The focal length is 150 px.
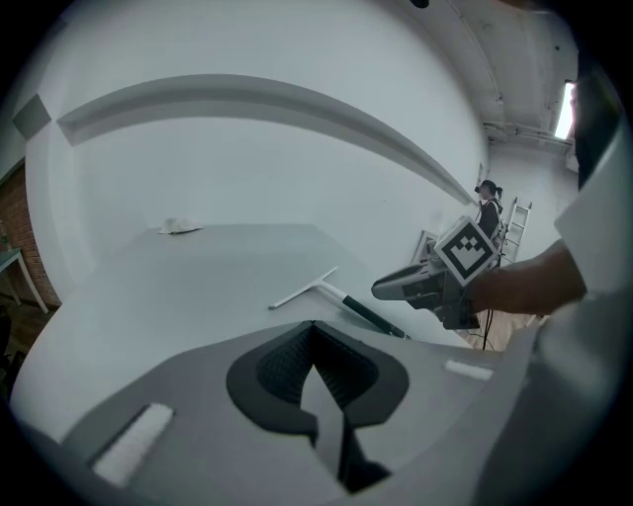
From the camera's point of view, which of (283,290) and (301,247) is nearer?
(283,290)

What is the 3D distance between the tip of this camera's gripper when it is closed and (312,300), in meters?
0.23

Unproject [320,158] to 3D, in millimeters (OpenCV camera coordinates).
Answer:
(42, -554, 809)

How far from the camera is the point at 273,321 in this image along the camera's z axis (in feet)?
0.87

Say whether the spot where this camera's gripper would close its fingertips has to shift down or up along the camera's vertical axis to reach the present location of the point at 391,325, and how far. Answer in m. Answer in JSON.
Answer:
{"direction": "down", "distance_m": 0.097}

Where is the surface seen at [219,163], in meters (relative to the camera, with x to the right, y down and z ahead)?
(-0.473, -0.439, 0.612)

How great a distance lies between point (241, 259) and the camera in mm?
458

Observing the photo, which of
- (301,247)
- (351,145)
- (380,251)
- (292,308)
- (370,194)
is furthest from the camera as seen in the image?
(380,251)

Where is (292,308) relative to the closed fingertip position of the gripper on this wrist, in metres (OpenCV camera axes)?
(-0.054, 0.070, 0.195)

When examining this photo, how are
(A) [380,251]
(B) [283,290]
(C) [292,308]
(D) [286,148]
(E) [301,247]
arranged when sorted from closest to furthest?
(C) [292,308], (B) [283,290], (E) [301,247], (D) [286,148], (A) [380,251]

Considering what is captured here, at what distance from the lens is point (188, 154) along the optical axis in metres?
0.53

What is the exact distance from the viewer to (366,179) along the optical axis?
995 mm

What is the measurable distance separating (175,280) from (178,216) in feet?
1.78

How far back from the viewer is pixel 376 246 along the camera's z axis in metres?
1.35

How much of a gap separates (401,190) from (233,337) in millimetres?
1503

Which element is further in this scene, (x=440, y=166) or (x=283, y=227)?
(x=440, y=166)

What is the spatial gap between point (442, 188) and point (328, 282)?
211.1 centimetres

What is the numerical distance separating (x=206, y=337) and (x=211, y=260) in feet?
0.94

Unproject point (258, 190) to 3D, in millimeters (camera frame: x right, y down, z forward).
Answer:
(-300, -333, 755)

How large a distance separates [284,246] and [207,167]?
573 mm

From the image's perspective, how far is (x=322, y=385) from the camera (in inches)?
6.71

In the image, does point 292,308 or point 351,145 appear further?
point 351,145

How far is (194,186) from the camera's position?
60.4 centimetres

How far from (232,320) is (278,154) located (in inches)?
31.46

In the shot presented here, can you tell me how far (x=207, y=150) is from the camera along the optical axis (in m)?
0.56

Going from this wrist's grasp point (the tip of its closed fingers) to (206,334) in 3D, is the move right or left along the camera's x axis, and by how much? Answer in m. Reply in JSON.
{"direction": "left", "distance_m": 0.196}

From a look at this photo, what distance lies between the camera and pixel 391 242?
1.43 m
